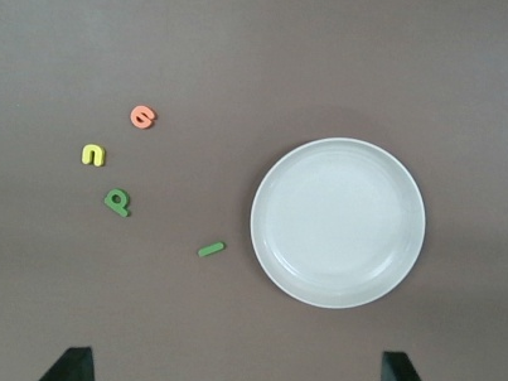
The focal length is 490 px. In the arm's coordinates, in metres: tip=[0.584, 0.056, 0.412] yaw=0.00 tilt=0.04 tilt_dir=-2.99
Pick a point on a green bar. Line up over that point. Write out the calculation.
Green bar: at (218, 245)
Where the gripper would land: (276, 192)
Offset right in the image ≈ -0.070 m
Offset up in the image ≈ -0.064 m
Image right, in the arm's axes = (cos(yaw), sin(yaw)) = (cos(0.00), sin(0.00)) = (1.000, 0.000)
Image up, in the arm's axes = (-sin(yaw), cos(yaw)) = (0.000, 1.000)
Move = offset right × image right + offset up × image up = -0.070 × (1.000, 0.000) + (-0.064) × (0.000, 1.000) = (-0.070, -0.064) m
Target = tip + move = (0.584, 0.056) + (-0.070, -0.064) = (0.514, -0.008) m
Distance to move = √((-0.070)² + (-0.064)²) = 0.095 m
Lined up before the move (within 0.02 m)? 0.095 ≥ 0.02, so no
